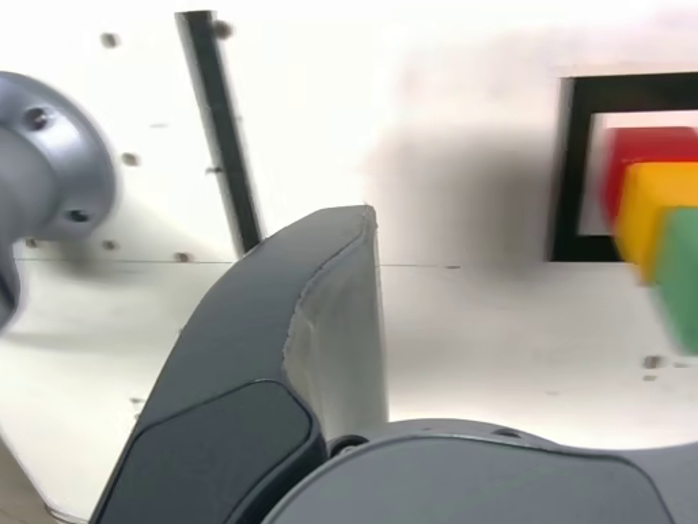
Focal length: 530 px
(1) What depth does the camera see the spot at (456, 212) at? Answer in m.
Solution: 0.300 m
(2) How far off is the spot at (193, 194) from whoever took this picture? Answer in m.
Solution: 0.324 m
(3) From where this photo was taken, how far away is the spot at (679, 440)? Answer in m.
Solution: 0.369 m
(4) Q: distance between the spot at (679, 440) and the spot at (451, 409)? Answer in m.
Solution: 0.164 m
(5) How far is the spot at (390, 105) from the spot at (456, 212)? Answer in m.
Solution: 0.072 m
(6) The spot at (182, 11) — depth? Answer in m.
Solution: 0.267 m
(7) between the spot at (390, 105) and the spot at (466, 443) which is further from camera
Solution: the spot at (390, 105)
